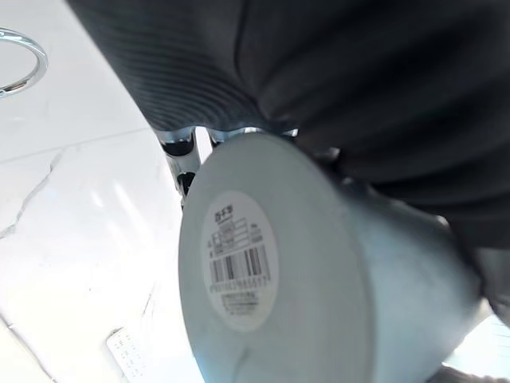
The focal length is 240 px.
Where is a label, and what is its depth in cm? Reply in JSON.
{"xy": [240, 250], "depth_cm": 8.0}
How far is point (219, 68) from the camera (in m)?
0.069
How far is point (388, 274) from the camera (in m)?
0.057
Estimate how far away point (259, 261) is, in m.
0.074
